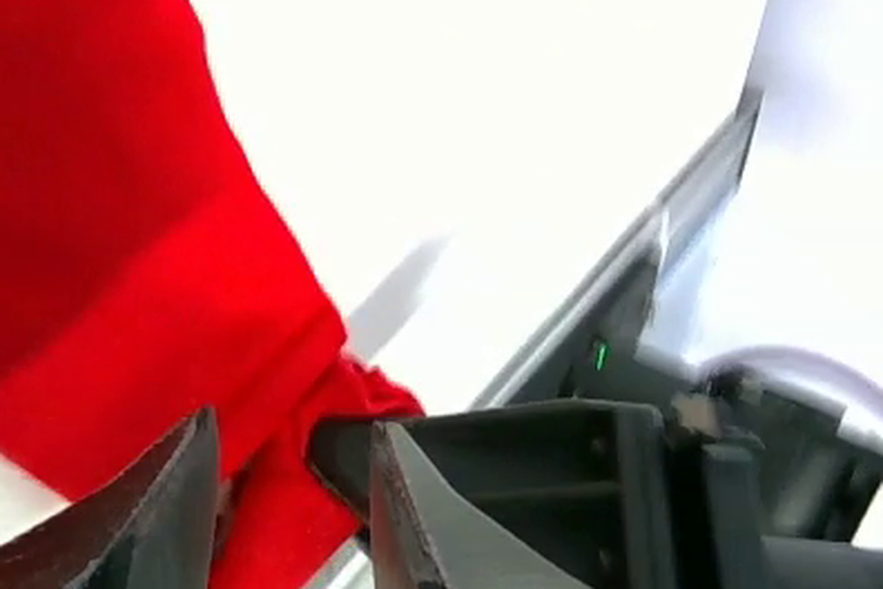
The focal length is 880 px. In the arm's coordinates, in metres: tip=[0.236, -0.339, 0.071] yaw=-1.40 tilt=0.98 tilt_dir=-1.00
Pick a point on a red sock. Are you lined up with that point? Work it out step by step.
Red sock: pixel (7, 177)
Where the gripper would land if lowered straight down: (92, 338)
Error right in the picture ≈ -0.010 m
Error up in the picture ≈ 0.036 m
Picture right, in the arm's axes = (cos(yaw), sin(yaw)) = (cos(-1.40), sin(-1.40)) = (0.170, -0.985)
Picture up, in the arm's axes = (-sin(yaw), cos(yaw)) = (0.985, 0.170)
Move = error right × picture right + error up × picture up = -0.010 × (0.170, -0.985) + 0.036 × (0.985, 0.170) = (0.034, 0.016) m
Goal = tip + move = (0.236, -0.339) + (0.034, 0.016) = (0.270, -0.323) m
Length of the move = √(0.034² + 0.016²) = 0.038 m
Lined up (within 0.02 m)? 0.038 ≥ 0.02, so no
